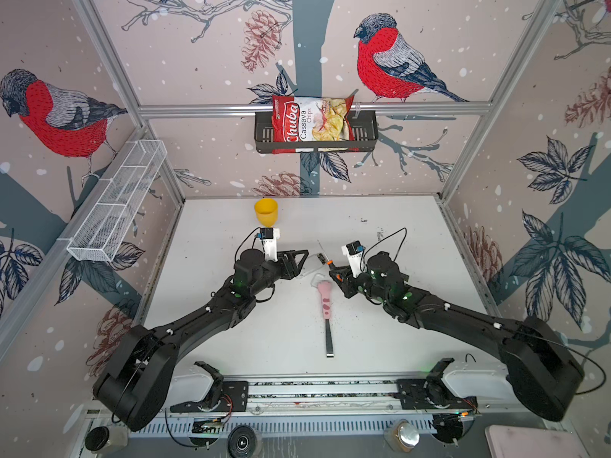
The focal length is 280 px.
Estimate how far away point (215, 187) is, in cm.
123.5
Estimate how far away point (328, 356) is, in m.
0.81
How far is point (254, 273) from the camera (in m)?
0.64
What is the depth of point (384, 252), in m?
0.70
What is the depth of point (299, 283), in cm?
96.7
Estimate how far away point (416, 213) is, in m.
1.18
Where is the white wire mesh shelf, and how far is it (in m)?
(138, 160), 0.919 m
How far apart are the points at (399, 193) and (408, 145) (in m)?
0.25
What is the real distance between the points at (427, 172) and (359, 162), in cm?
30.2
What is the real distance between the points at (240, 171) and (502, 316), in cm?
110.3
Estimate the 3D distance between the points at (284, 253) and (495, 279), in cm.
76.5
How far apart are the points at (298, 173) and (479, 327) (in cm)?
87.0
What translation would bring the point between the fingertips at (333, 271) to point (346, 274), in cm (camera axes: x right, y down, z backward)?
2.5, -0.5, 8.3
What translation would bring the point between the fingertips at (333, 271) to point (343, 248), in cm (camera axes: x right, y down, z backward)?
1.8, -7.7, 8.0
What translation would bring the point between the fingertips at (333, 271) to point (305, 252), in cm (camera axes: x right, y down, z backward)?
-8.5, -6.2, 6.0
